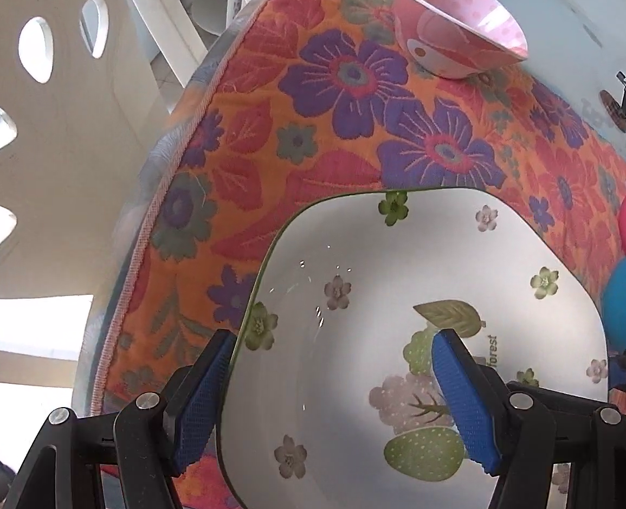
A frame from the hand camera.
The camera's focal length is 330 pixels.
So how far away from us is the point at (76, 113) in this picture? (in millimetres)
183mm
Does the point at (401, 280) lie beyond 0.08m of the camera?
yes
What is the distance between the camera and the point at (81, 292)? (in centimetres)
22.0cm
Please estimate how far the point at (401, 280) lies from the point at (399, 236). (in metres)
0.021m
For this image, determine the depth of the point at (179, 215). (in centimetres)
16.7cm
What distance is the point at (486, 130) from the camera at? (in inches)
9.3in
